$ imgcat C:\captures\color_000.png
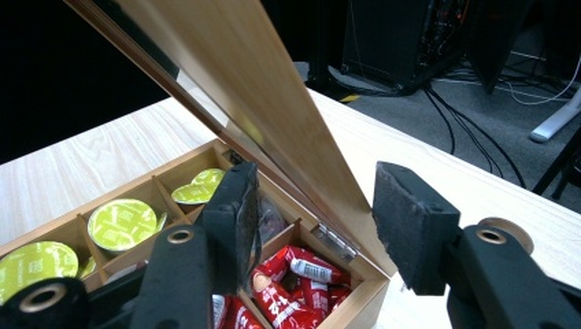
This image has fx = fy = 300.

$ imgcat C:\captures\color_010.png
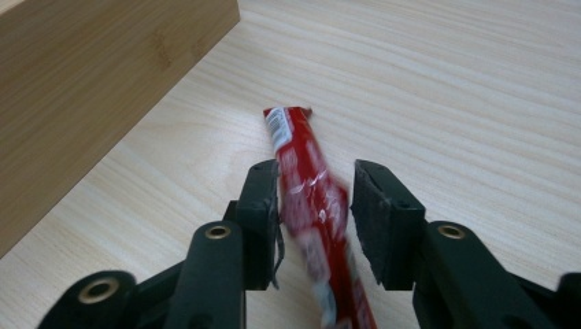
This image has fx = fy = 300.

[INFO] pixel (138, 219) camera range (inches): 5.5
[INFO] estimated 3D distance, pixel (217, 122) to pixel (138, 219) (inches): 2.5
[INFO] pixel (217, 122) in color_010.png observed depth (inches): 6.6
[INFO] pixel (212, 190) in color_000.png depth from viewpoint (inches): 11.3
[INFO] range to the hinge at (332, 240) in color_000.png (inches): 9.0
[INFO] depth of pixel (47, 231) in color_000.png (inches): 9.9
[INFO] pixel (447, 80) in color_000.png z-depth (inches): 72.6
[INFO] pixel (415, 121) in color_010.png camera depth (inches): 6.5
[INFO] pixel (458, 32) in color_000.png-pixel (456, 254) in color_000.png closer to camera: pixel (456, 254) in color_000.png
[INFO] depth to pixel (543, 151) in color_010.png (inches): 6.0
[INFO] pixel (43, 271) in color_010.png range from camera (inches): 5.1
